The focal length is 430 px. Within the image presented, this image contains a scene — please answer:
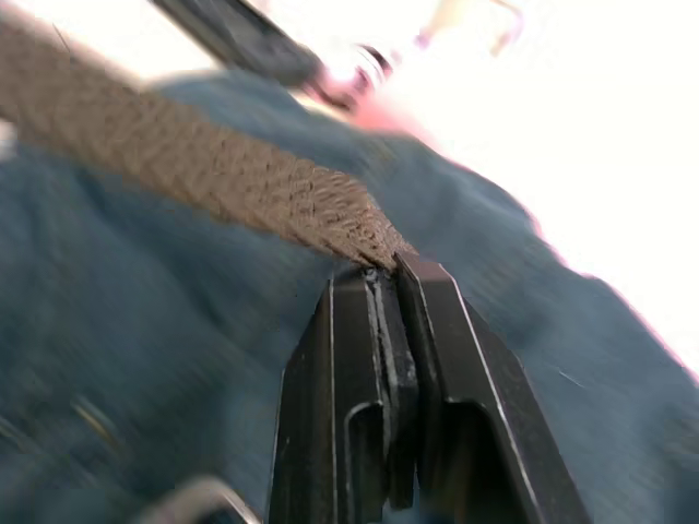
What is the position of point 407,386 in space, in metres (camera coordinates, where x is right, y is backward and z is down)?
(0.008, -0.060, 0.018)

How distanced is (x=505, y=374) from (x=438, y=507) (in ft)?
0.07

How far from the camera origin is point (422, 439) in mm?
61

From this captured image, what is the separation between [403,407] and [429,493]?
1.4cm

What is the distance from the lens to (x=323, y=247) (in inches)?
3.33

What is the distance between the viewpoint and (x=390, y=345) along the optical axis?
0.07 meters

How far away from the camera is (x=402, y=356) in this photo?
6.4 centimetres

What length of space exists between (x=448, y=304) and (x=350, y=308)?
0.051ft

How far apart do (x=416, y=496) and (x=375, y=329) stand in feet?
0.09

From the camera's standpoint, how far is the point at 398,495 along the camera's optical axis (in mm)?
63

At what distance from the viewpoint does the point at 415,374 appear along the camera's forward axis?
0.06 m

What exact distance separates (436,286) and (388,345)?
0.01 metres

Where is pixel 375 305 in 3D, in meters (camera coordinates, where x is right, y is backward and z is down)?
(0.004, -0.070, 0.008)

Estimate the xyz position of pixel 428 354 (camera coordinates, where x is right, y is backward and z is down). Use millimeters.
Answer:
(12, -62, 14)

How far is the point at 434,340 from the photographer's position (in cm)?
6.2

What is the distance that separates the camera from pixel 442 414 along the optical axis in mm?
57

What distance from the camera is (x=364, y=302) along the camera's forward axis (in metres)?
0.07
